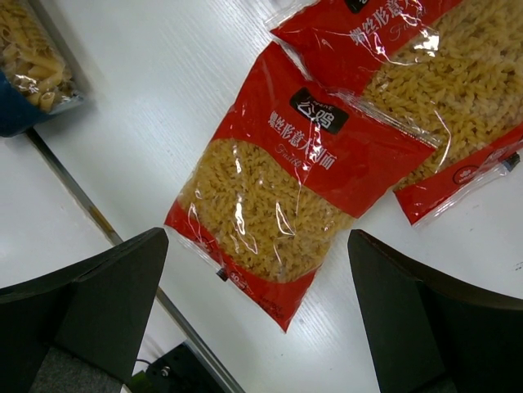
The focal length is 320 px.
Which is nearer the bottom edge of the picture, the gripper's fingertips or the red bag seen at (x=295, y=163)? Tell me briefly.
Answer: The gripper's fingertips are nearer the bottom of the picture than the red bag seen at (x=295, y=163).
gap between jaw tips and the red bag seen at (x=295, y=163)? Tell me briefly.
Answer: The red bag seen at (x=295, y=163) lies roughly 0.134 m from the fingertips.
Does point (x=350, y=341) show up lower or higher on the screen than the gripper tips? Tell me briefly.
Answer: In the camera image, point (x=350, y=341) appears lower than the gripper tips.
